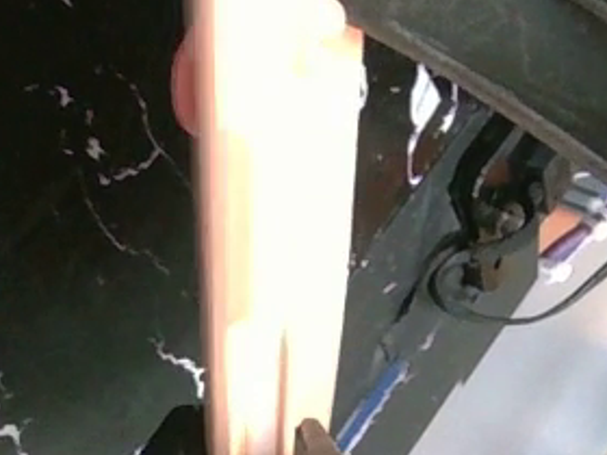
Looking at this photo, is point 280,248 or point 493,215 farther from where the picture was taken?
Point 493,215 is further.

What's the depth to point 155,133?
Estimated at 186 mm.

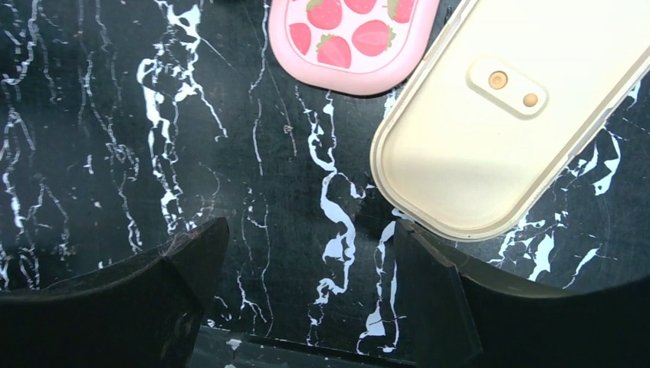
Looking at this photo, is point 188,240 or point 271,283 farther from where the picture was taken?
Point 271,283 is further.

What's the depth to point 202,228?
Estimated at 126 mm.

